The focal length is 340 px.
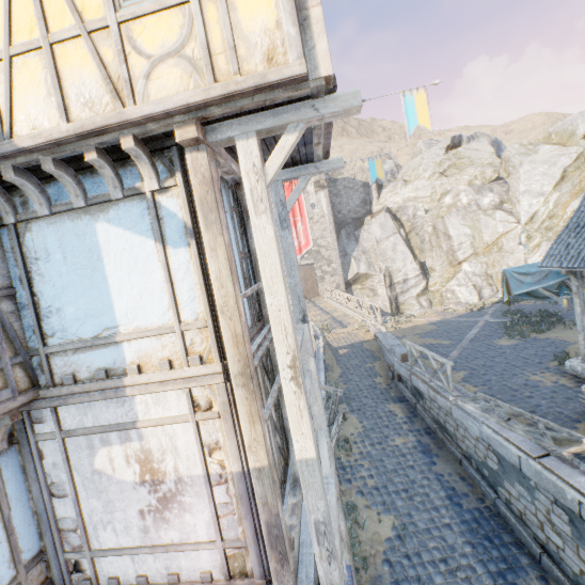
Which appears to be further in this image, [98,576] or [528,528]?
[528,528]

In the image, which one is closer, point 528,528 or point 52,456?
point 52,456

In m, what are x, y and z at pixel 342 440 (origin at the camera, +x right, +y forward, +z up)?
(1.75, 12.48, -5.28)

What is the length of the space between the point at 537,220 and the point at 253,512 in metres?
33.2

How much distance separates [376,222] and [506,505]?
34.2 metres

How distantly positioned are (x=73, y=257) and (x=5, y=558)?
13.5 feet

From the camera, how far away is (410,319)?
849 inches

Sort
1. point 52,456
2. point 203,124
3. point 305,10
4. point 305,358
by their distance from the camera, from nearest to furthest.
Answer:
1. point 305,10
2. point 203,124
3. point 52,456
4. point 305,358

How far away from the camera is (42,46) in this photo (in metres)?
3.45

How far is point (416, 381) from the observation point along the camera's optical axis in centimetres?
1281

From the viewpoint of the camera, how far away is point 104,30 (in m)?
3.41

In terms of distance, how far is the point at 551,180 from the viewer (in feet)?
95.6

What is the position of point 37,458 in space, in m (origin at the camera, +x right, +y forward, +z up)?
(-3.60, 4.71, -2.34)

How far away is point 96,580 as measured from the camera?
4872mm

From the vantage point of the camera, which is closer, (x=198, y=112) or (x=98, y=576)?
(x=198, y=112)

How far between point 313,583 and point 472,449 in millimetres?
7324

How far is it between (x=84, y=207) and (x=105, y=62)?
170 centimetres

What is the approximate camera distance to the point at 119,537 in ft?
15.7

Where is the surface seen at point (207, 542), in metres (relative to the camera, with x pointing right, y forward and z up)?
(-1.16, 4.66, -3.38)

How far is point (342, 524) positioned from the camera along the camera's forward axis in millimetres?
7276

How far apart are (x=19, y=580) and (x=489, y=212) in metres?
36.6

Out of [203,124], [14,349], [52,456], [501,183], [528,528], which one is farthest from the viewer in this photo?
[501,183]

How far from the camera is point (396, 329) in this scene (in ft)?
65.8
